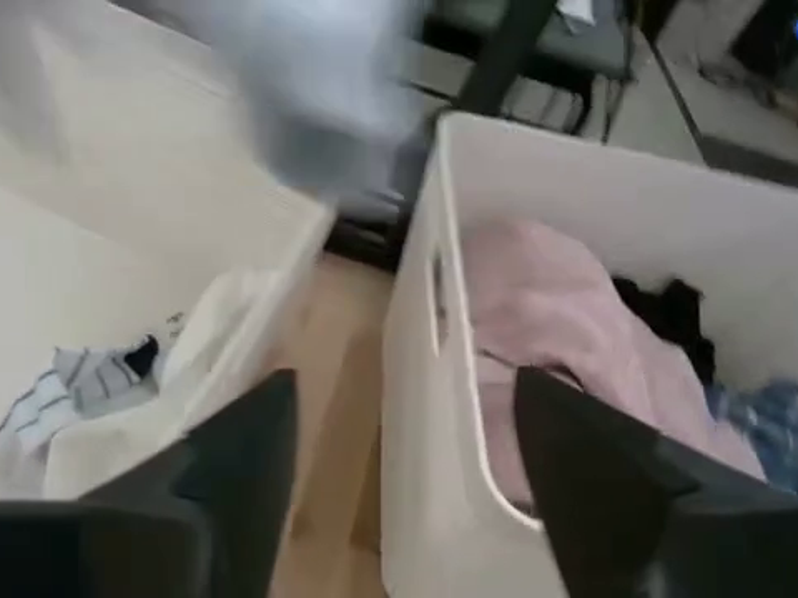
<question>In a straight line, how far is the cloth seen at (797,424) from the fingertips? In centimeters, please. Tell me briefly.</question>
<answer>The cloth seen at (797,424) sits 40.7 cm from the gripper's fingertips.</answer>
